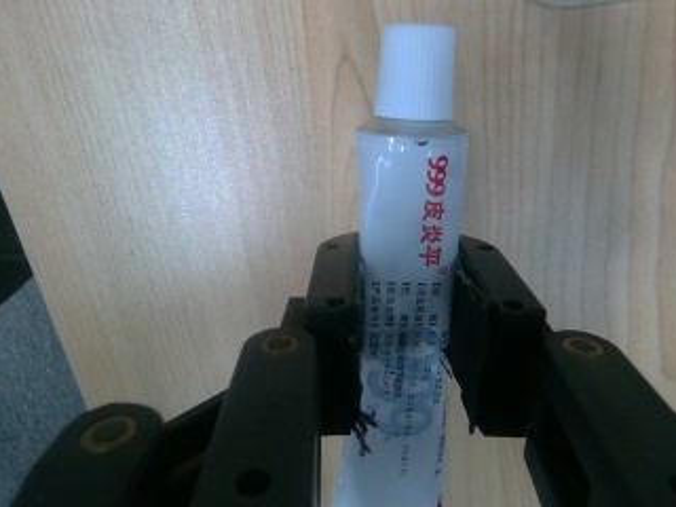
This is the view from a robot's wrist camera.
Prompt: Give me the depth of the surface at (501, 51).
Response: Its depth is about 6.0 inches.

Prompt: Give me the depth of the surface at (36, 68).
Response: Its depth is about 6.1 inches.

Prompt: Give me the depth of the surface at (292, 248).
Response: Its depth is about 6.8 inches.

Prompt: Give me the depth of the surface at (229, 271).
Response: Its depth is about 6.9 inches.

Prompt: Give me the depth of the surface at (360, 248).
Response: Its depth is about 3.6 inches.

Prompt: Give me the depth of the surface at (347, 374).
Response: Its depth is about 3.0 inches.

